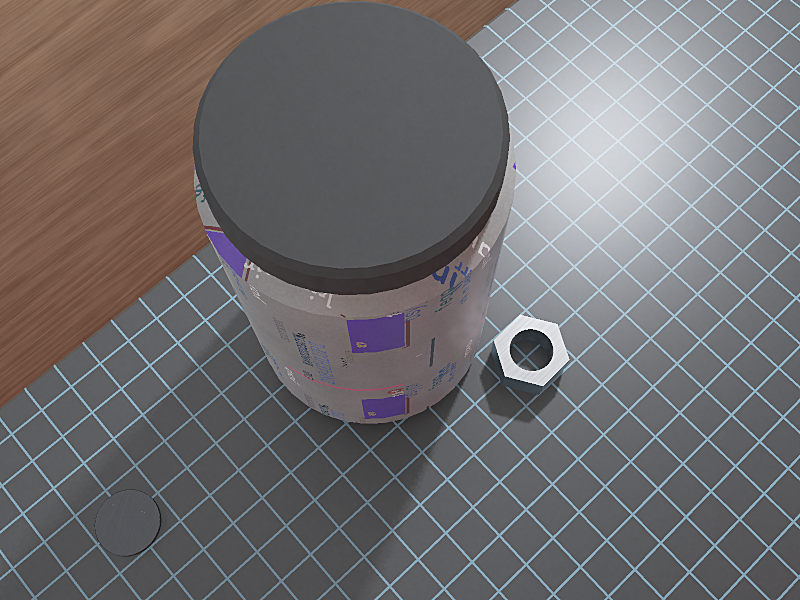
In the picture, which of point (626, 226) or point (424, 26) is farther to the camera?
point (626, 226)

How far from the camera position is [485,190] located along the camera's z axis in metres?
0.232

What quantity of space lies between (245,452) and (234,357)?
3.9 centimetres

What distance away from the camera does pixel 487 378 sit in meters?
0.369

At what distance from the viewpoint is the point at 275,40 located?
9.78 inches

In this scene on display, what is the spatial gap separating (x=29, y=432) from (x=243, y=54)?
19.3 centimetres

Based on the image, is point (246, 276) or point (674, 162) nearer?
point (246, 276)

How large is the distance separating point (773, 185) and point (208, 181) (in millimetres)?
264

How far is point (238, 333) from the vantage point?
37.6cm

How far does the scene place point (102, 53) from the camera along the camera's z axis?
61.5cm

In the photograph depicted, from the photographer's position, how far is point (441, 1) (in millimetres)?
894

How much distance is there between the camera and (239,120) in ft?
0.787

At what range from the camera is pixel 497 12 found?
3.284 ft

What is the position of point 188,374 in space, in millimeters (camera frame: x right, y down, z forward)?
(-84, 29, 371)

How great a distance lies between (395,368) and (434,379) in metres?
0.036

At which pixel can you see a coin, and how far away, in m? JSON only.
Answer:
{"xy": [128, 523], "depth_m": 0.349}

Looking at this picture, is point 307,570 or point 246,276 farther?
point 307,570

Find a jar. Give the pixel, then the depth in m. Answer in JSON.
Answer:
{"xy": [358, 201], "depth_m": 0.232}

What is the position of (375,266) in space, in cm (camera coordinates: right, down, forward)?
(-0.6, -0.8, 22.6)
